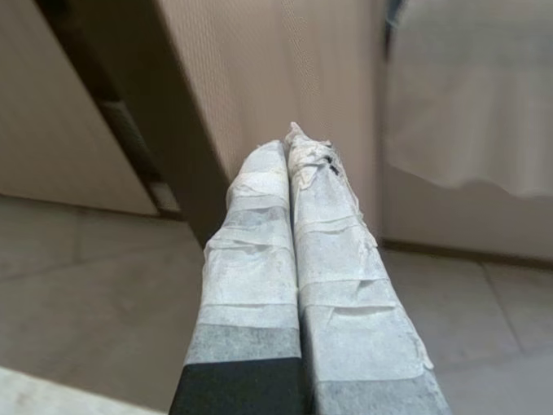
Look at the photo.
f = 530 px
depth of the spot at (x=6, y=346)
0.956 m

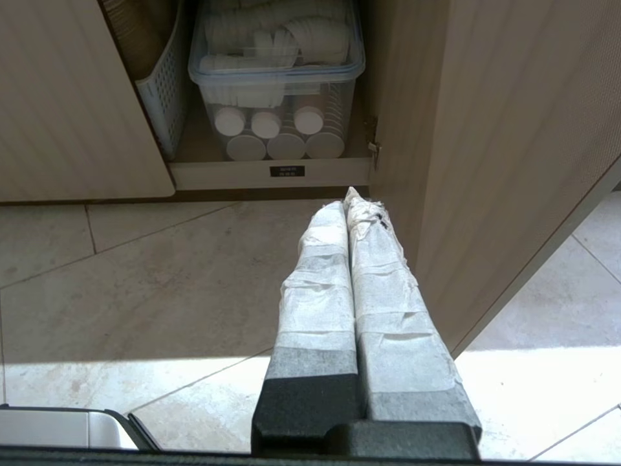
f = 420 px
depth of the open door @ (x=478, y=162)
0.389 m

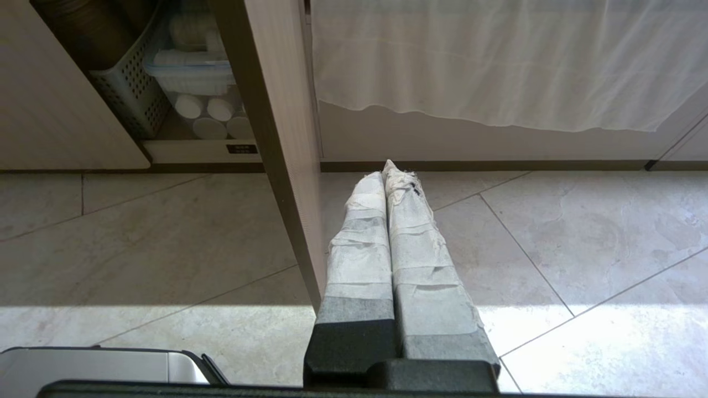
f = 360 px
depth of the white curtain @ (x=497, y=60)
0.647 m

